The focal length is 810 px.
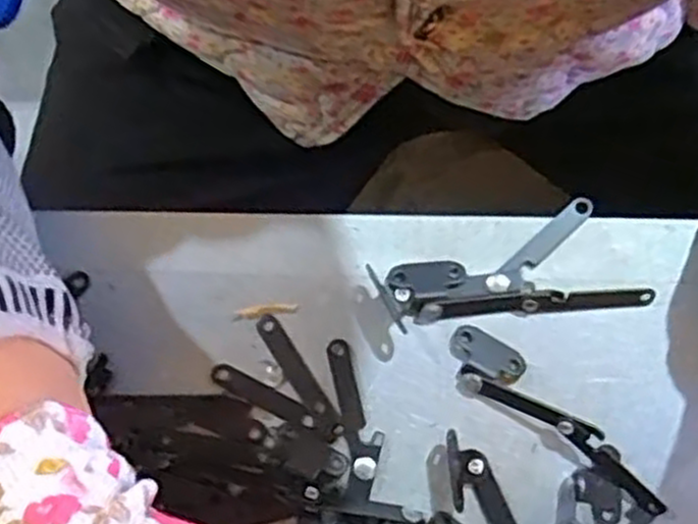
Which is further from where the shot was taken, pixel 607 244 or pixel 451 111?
pixel 451 111

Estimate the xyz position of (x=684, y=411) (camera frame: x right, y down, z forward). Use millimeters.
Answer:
(127, 57, 302)

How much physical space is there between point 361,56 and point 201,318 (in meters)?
0.143

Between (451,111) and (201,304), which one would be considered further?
(451,111)

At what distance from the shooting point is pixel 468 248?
31.3cm

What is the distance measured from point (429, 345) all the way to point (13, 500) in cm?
16.2

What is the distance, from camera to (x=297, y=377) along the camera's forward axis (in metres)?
0.309

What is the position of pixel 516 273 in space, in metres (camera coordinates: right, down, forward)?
(0.065, 0.005, 0.310)

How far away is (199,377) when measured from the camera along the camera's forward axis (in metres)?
0.311

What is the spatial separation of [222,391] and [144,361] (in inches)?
1.33

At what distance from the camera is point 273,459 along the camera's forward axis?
0.304m

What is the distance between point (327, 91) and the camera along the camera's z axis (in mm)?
435

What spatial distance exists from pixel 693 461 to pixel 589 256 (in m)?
0.086

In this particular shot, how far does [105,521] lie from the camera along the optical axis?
196 millimetres

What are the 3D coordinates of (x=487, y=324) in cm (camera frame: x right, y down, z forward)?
(5.3, 2.4, 30.8)

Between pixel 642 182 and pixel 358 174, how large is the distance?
18.4cm

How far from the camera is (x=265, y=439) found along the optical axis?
0.999 ft

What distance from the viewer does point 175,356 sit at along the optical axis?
31.4cm

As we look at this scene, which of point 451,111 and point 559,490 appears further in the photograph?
point 451,111

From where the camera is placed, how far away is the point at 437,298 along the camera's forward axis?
0.308 meters
